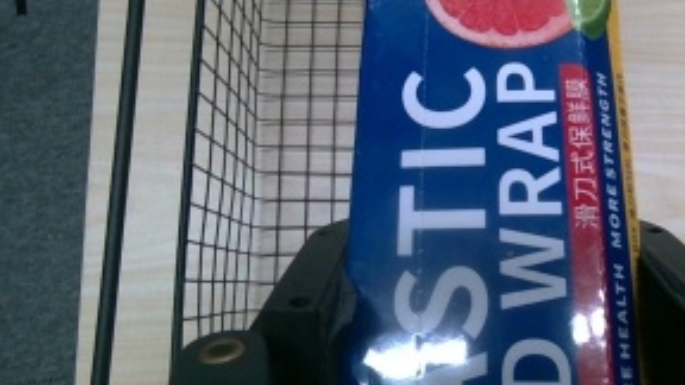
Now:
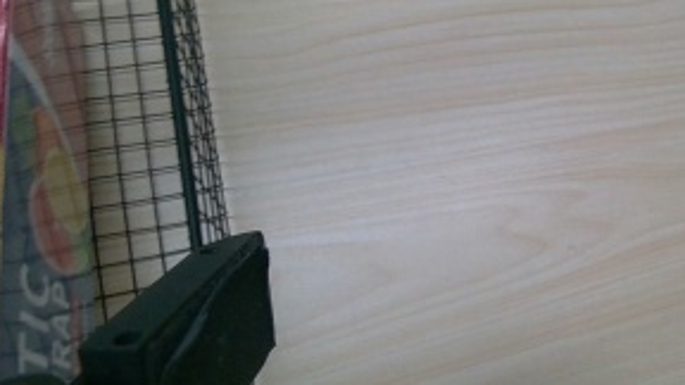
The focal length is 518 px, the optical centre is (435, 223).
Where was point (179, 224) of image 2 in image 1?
hidden
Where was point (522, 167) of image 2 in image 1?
out of view
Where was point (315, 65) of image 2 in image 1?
[638, 4]
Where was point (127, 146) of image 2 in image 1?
hidden
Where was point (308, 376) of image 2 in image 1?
hidden
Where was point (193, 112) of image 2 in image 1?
hidden
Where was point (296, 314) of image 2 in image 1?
hidden
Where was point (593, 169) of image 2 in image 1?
out of view
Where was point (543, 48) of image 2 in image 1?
out of view
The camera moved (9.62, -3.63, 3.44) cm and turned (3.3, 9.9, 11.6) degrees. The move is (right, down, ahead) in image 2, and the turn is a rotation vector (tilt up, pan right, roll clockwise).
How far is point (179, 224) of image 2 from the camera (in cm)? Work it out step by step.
Match in image 1: hidden, so can't triangulate
Depth by eye: about 23.2 cm
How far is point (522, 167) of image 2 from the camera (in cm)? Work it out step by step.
Match in image 1: out of view, so can't triangulate
Depth by eye: about 27.3 cm
